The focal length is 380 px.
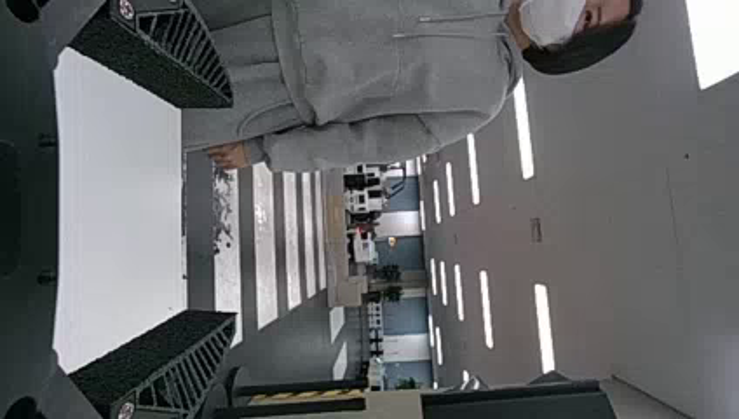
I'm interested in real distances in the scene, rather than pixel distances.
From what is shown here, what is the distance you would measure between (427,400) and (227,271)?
1.609 meters

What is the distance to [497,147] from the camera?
527.1 cm

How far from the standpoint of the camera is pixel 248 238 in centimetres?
295.2

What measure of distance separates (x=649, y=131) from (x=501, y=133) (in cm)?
281.3

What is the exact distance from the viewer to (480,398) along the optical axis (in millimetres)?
1479

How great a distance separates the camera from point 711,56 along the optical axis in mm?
1854

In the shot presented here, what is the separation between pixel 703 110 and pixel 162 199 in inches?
96.87

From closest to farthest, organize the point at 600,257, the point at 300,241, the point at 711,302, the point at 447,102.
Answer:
the point at 447,102, the point at 711,302, the point at 600,257, the point at 300,241

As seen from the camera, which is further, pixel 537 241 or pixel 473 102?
pixel 537 241

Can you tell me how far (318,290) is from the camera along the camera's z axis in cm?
568.4

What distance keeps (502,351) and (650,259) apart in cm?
360.6

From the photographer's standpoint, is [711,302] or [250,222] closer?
[711,302]

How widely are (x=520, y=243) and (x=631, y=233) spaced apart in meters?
2.095

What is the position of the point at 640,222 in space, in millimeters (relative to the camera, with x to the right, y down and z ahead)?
(1712, 95, 2425)

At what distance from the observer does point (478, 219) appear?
6532 millimetres

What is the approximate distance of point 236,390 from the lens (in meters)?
2.453

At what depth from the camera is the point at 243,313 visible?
108.28 inches

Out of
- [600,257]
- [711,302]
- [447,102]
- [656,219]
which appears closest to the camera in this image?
[447,102]

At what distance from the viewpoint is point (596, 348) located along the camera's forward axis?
300.1 centimetres

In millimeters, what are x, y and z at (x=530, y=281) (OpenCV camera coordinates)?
(1777, 848, 4322)

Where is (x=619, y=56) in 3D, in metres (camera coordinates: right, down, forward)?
(1.654, -1.023, 2.542)

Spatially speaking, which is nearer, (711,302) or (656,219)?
(711,302)

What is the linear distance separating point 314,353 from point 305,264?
1.246 m
